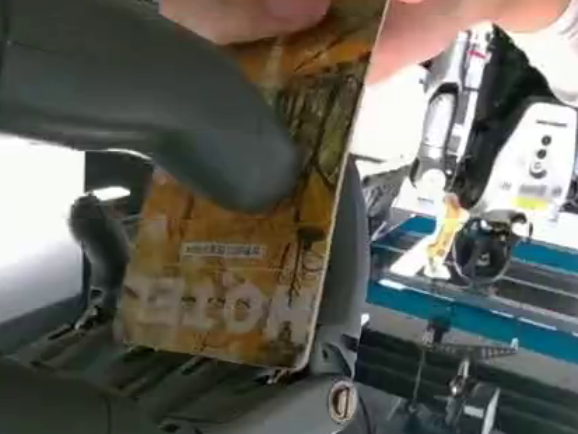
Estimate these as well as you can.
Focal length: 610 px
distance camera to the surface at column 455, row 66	1.88 metres
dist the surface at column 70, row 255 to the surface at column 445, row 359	2.41 metres
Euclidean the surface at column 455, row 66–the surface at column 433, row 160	0.29 metres
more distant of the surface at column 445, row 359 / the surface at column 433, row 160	the surface at column 445, row 359
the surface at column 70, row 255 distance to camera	3.69 metres
